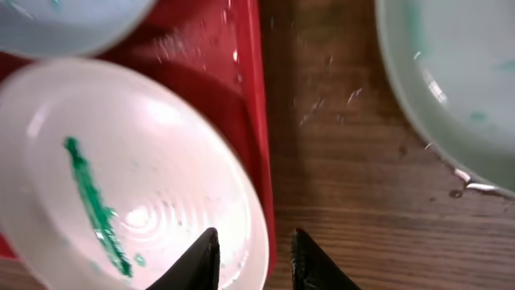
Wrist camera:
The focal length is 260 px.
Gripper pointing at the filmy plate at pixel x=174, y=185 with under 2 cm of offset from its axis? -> No.
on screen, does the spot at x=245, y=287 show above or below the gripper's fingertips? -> Below.
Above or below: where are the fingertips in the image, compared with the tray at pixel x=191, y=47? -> Below.
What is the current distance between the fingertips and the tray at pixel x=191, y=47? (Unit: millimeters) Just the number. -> 94
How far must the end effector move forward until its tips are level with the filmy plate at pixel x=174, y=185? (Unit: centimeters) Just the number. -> 5.8
